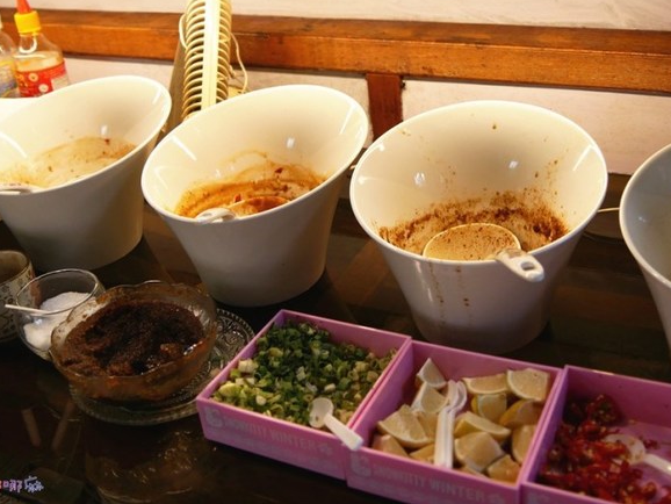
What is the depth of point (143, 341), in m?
0.720
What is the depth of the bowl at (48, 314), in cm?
78.1
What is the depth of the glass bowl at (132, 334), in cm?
74.2
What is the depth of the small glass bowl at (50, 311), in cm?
78.1
